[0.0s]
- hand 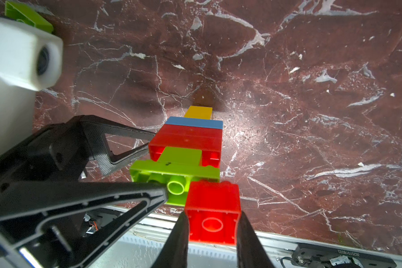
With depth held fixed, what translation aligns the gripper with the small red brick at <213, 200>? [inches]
right: 0.0; up: 0.5
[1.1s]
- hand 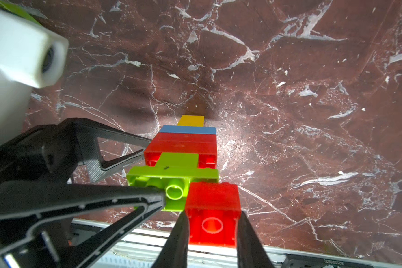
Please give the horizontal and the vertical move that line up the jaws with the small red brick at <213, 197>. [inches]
right: 0.0; up: 0.5
